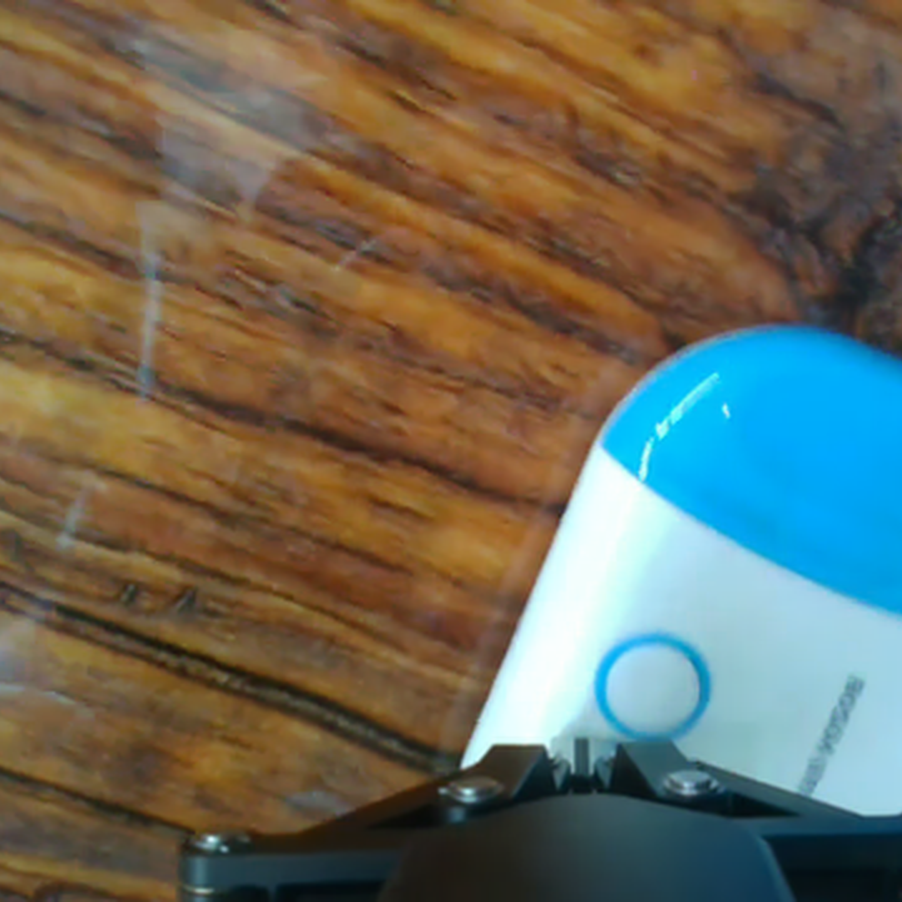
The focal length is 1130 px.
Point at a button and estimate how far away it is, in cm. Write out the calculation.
Position in the image: (655, 667)
Edge pixels: (595, 687), (707, 687)
Span in the image = 707 - 595 = 112 px
Actual span ≈ 2.5 cm
Distance = focal length × actual span / span in the image = 1130 × 2.5 / 112 = 25.2 cm
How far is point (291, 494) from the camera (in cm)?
25.5
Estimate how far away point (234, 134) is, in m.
0.230
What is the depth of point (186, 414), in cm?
24.5
